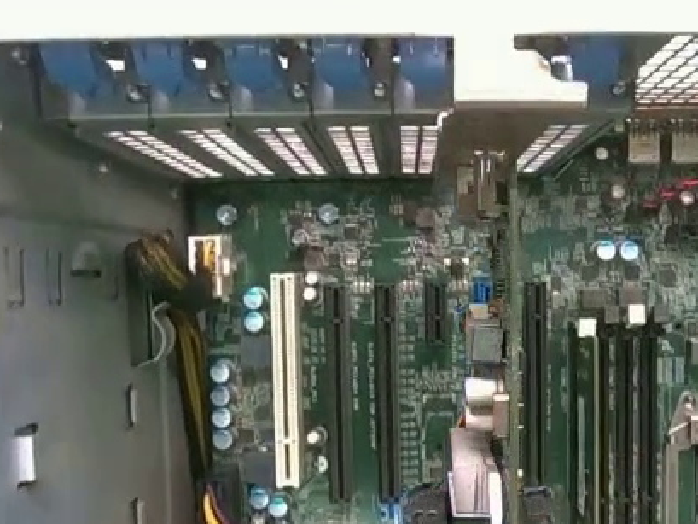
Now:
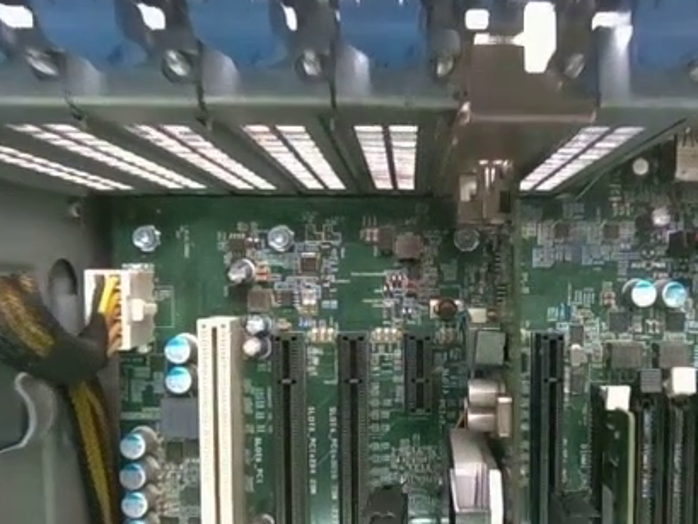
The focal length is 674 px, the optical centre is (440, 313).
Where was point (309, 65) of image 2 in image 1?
[378, 90]
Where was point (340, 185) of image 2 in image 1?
[376, 170]
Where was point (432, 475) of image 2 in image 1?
[447, 393]
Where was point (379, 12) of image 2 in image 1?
[424, 61]
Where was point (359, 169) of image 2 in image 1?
[388, 159]
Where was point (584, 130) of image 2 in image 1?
[549, 127]
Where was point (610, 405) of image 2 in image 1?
[581, 333]
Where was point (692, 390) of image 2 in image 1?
[643, 320]
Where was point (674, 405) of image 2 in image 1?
[631, 335]
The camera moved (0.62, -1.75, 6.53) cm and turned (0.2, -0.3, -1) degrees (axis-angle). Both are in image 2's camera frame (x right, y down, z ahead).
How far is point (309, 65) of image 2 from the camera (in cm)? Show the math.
Same point in image 1: (378, 90)
Lens distortion: small
Without the rotation = (378, 90) rotated by (-0.2, 0.3, 1) degrees = (385, 92)
Parallax in x = 385 − 309 = 76 px
Pixels from centre = 385 − 440 = -55 px
Depth = (focal length × move right − pixels from centre × move ahead) ÷ parallax = (674 × 0.62 − (-55) × 6.53) ÷ 76 = (417.88 − (-359.15)) ÷ 76 = 777.03 ÷ 76 = 10.2 cm
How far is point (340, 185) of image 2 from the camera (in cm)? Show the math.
Same point in image 1: (376, 170)
Lens distortion: small
Without the rotation = (376, 170) rotated by (-0.2, 0.3, 1) degrees = (382, 171)
Parallax in x = 382 − 340 = 42 px
Pixels from centre = 382 − 440 = -58 px
Depth = (focal length × move right − pixels from centre × move ahead) ÷ parallax = (674 × 0.62 − (-58) × 6.53) ÷ 42 = (417.88 − (-378.74)) ÷ 42 = 796.62 ÷ 42 = 19.0 cm
